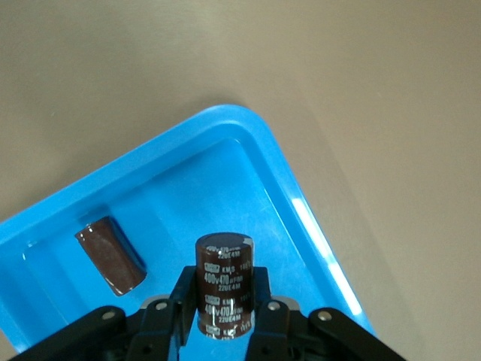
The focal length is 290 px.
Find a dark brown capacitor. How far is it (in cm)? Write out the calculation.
Position in the image: (223, 274)
Endpoints: (223, 232), (227, 339)
Size in the image = √((227 − 223)² + (339 − 232)²) = 107 px
Actual size ≈ 5.2 cm
Distance from the camera = focal length × actual size ÷ size in the image = 290 × 5.2 ÷ 107 = 14.1 cm
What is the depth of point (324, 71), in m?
0.242
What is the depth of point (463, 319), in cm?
27.4
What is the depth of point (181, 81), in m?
0.240
